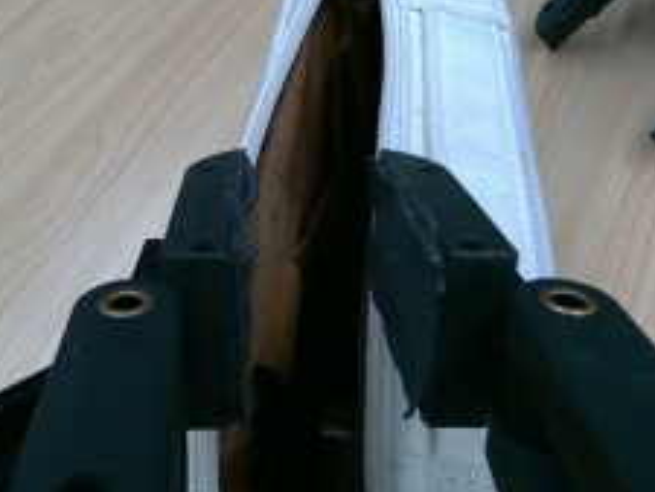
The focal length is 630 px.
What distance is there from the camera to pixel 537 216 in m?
0.130

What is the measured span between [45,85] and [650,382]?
30.4 centimetres

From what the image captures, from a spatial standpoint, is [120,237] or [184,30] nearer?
[120,237]

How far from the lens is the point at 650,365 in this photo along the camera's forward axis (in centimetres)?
6.7

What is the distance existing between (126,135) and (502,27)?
0.179 meters

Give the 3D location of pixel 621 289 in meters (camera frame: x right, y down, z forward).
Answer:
(0.102, 0.015, 0.232)

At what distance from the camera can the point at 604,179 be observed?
10.29 inches

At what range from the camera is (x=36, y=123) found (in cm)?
28.3

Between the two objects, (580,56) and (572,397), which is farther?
(580,56)

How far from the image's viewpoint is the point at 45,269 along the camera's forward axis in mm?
237

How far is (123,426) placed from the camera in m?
0.056

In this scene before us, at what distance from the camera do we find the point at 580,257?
0.240m

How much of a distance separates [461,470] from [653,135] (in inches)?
8.24

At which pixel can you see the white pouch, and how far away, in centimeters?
(455,77), 14.6 centimeters

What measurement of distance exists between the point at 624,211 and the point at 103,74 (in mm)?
241

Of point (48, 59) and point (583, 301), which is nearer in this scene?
point (583, 301)

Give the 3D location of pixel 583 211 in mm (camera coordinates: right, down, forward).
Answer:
(98, -14, 253)

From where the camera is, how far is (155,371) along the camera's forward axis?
0.207ft
